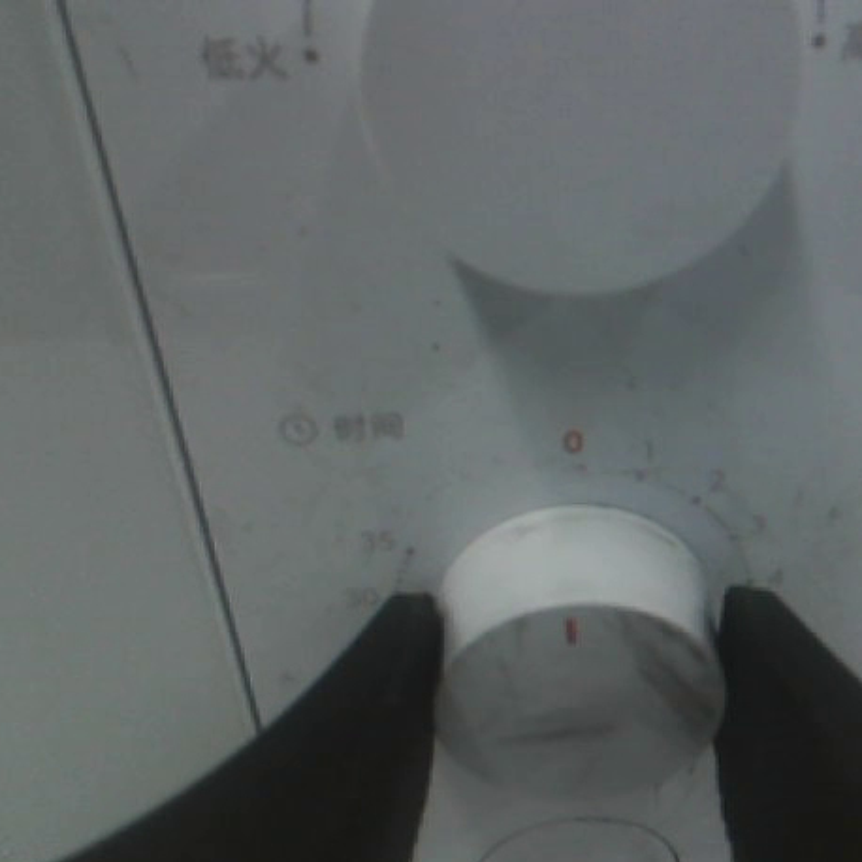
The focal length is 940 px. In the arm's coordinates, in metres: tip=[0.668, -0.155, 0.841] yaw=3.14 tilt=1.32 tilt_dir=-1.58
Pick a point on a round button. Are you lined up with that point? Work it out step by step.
Round button: pixel (578, 145)
Spot straight below the gripper: (572, 659)
Offset right in the picture ≈ -0.002 m
Offset up in the picture ≈ -0.003 m
Picture right, in the arm's axes = (cos(yaw), sin(yaw)) = (cos(3.14), sin(3.14)) = (-1.000, 0.002)
Picture up, in the arm's axes = (-sin(yaw), cos(yaw)) = (-0.002, -1.000)
Move = offset right × picture right + offset up × picture up = -0.002 × (-1.000, 0.002) + (-0.003) × (-0.002, -1.000) = (0.002, 0.003) m
New position = tip + move = (0.668, -0.155) + (0.002, 0.003) = (0.670, -0.152) m
Length of the move = √(0.002² + 0.003²) = 0.004 m
Lined up (within 0.02 m)? 0.004 < 0.02, so yes
